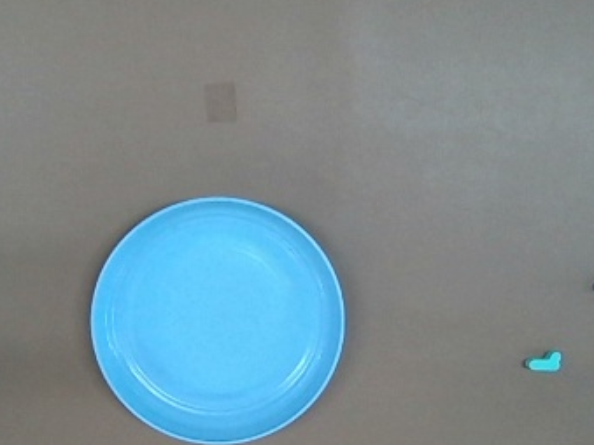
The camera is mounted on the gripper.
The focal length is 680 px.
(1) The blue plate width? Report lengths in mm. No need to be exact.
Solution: 199 mm.
